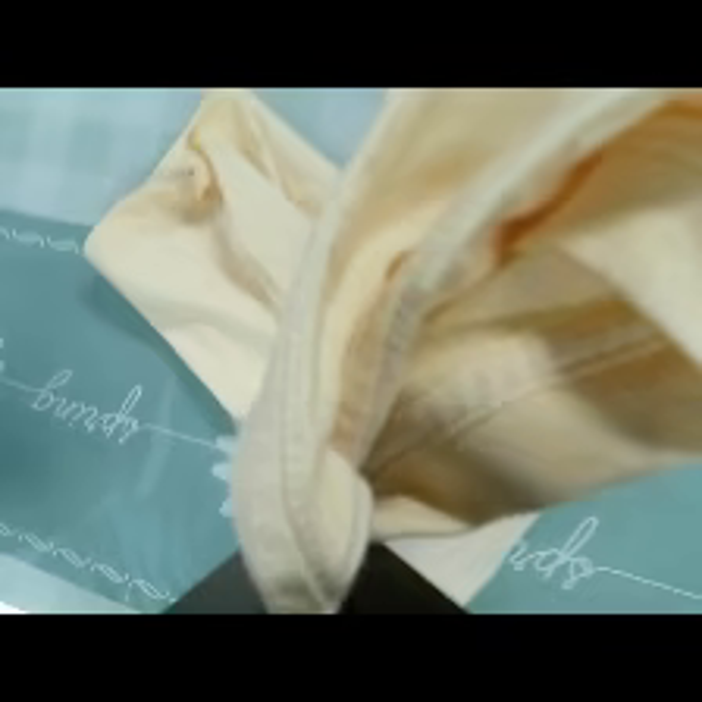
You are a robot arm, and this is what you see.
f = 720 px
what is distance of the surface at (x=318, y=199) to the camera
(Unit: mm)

472 millimetres

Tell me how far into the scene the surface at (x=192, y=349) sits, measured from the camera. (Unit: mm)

492 millimetres

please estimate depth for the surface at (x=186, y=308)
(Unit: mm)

488 millimetres

